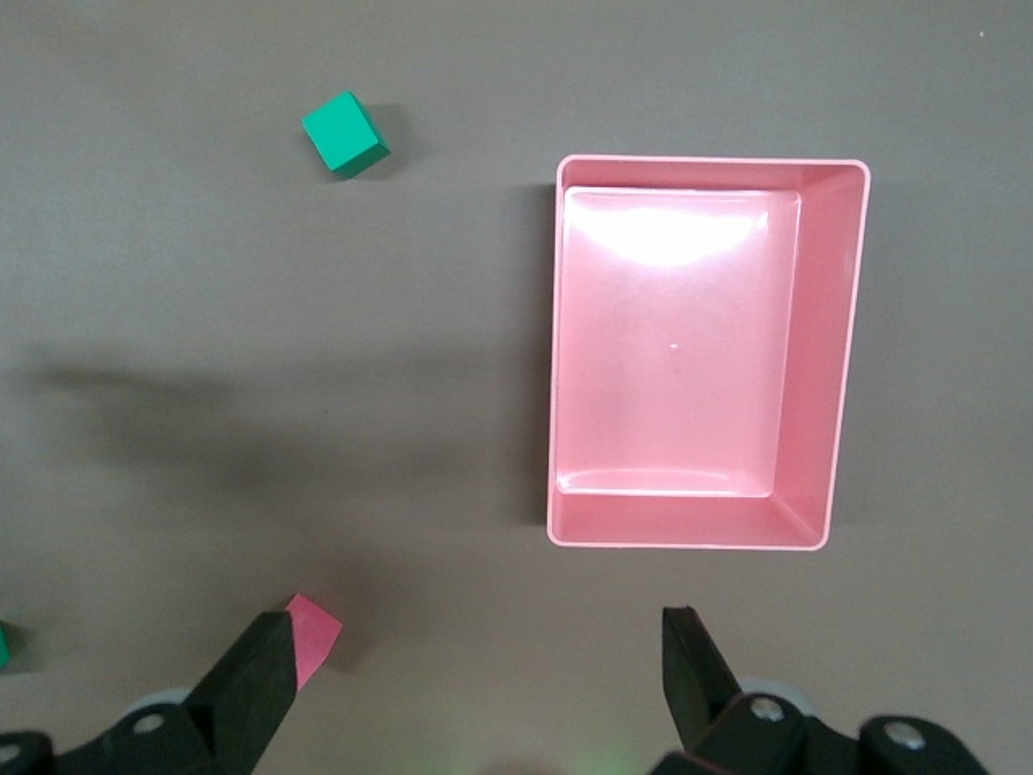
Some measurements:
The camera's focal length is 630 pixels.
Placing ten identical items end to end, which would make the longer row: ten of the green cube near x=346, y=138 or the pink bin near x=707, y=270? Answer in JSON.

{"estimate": "the pink bin"}

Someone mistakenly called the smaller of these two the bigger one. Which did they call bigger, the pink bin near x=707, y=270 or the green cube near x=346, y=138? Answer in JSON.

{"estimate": "the green cube"}

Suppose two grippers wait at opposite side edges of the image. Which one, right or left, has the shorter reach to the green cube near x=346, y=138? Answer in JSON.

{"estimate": "left"}

